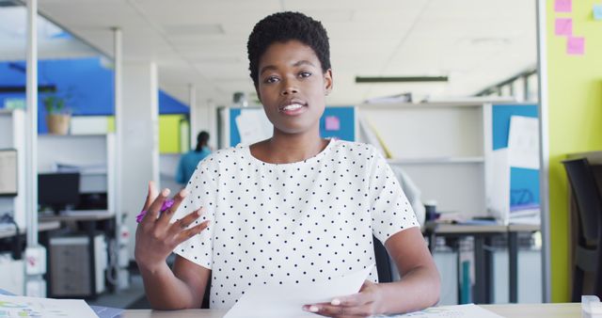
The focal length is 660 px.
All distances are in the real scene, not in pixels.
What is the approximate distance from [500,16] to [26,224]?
4986mm

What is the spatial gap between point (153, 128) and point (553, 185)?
19.8 feet

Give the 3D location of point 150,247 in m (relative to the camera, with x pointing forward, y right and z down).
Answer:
(1.09, -0.25, 0.15)

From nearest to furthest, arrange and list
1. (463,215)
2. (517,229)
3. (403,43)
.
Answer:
(517,229)
(463,215)
(403,43)

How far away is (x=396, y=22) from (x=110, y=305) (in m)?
3.96

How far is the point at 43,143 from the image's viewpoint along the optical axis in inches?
246

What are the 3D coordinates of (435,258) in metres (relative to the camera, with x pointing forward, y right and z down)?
(4.23, 0.87, 0.64)

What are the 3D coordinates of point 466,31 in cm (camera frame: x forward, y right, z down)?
(742, 186, -144)

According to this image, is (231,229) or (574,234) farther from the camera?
(574,234)

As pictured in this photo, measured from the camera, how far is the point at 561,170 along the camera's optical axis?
9.98 feet

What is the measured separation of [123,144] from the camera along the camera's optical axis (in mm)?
8273

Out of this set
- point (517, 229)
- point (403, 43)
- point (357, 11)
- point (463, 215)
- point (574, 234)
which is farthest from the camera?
point (403, 43)

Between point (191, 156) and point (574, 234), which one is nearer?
point (574, 234)

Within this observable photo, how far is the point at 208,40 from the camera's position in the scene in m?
7.71

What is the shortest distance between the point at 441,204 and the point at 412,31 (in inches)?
127

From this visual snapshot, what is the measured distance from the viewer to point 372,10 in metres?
6.39

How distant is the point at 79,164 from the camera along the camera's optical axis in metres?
6.18

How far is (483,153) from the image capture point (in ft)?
15.1

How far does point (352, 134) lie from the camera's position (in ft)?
15.0

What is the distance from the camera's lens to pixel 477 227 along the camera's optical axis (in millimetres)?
3730

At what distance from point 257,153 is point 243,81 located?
9.65 metres

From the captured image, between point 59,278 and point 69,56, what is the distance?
358 centimetres

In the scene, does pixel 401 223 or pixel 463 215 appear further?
pixel 463 215
